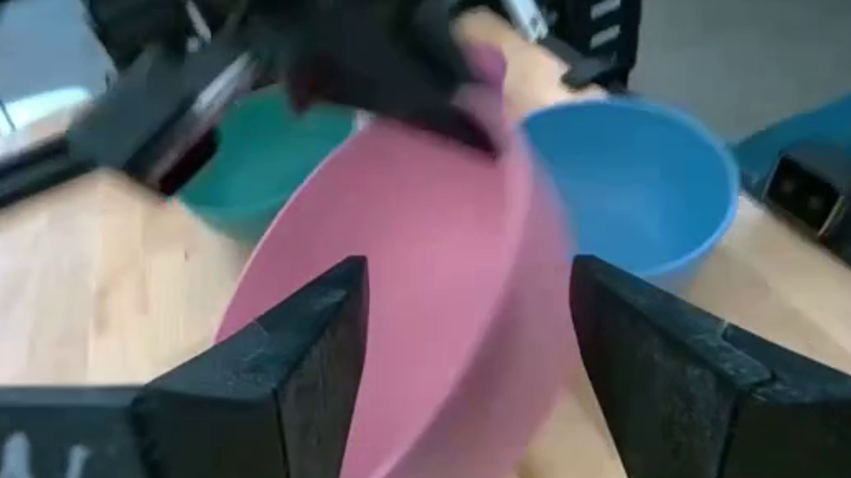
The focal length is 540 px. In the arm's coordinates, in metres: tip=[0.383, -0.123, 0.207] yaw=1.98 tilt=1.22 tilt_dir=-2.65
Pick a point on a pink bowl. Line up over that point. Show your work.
Pink bowl: at (446, 213)
Going straight down, the gripper lands at: (486, 332)
Error right in the image ≈ -0.017 m
Error up in the image ≈ 0.090 m
Image right, in the arm's axes = (cos(yaw), sin(yaw)) = (cos(1.98), sin(1.98)) = (-0.398, 0.917)
Image up, in the arm's axes = (-sin(yaw), cos(yaw)) = (-0.917, -0.398)
Move = error right * image right + error up * image up = -0.017 * (-0.398, 0.917) + 0.090 * (-0.917, -0.398) = (-0.076, -0.051) m
New position = tip + move = (0.383, -0.123) + (-0.076, -0.051) = (0.307, -0.174) m
Distance to move = sqrt((-0.076)^2 + (-0.051)^2) = 0.092 m
Lined up before moving (within 0.02 m)? 0.092 >= 0.02, so no
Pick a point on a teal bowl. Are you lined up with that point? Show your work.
Teal bowl: at (277, 140)
Going straight down, the gripper lands at: (486, 332)
Error right in the image ≈ -0.176 m
Error up in the image ≈ 0.310 m
Image right, in the arm's axes = (cos(yaw), sin(yaw)) = (cos(1.98), sin(1.98)) = (-0.398, 0.917)
Image up, in the arm's axes = (-sin(yaw), cos(yaw)) = (-0.917, -0.398)
Move = error right * image right + error up * image up = -0.176 * (-0.398, 0.917) + 0.310 * (-0.917, -0.398) = (-0.214, -0.285) m
New position = tip + move = (0.383, -0.123) + (-0.214, -0.285) = (0.169, -0.408) m
Distance to move = sqrt((-0.214)^2 + (-0.285)^2) = 0.356 m
Lined up (within 0.02 m)? 0.356 >= 0.02, so no
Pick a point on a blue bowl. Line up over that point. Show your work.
Blue bowl: at (640, 167)
Going straight down, the gripper lands at: (486, 332)
Error right in the image ≈ 0.100 m
Error up in the image ≈ 0.212 m
Image right, in the arm's axes = (cos(yaw), sin(yaw)) = (cos(1.98), sin(1.98)) = (-0.398, 0.917)
Image up, in the arm's axes = (-sin(yaw), cos(yaw)) = (-0.917, -0.398)
Move = error right * image right + error up * image up = 0.100 * (-0.398, 0.917) + 0.212 * (-0.917, -0.398) = (-0.234, 0.007) m
New position = tip + move = (0.383, -0.123) + (-0.234, 0.007) = (0.149, -0.116) m
Distance to move = sqrt((-0.234)^2 + 0.007^2) = 0.234 m
Lined up before moving (within 0.02 m)? 0.234 >= 0.02, so no
